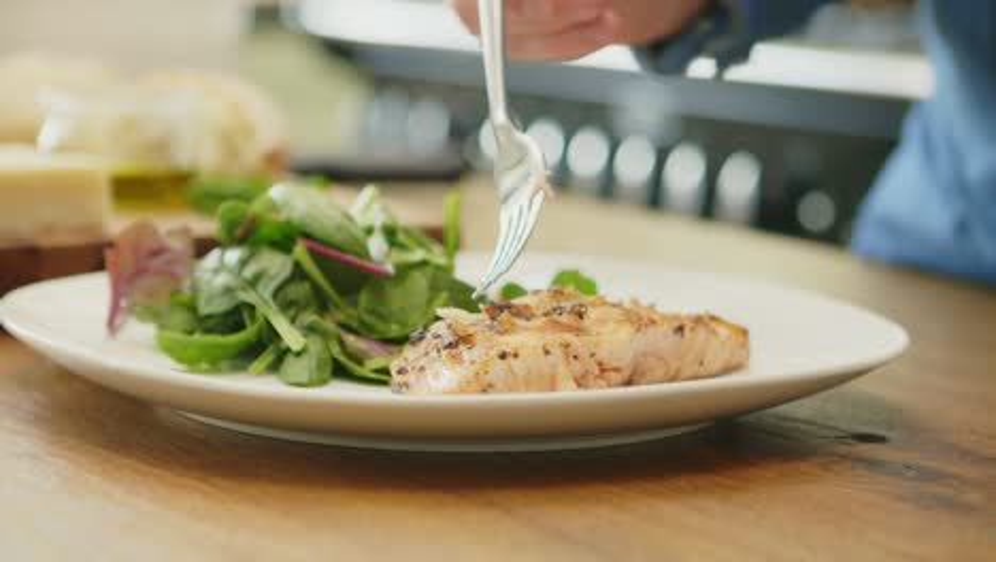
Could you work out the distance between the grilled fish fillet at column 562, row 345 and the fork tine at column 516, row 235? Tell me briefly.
Somewhere around 6.4 centimeters.
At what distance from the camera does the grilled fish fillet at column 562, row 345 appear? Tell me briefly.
Close to 74.0 centimeters.
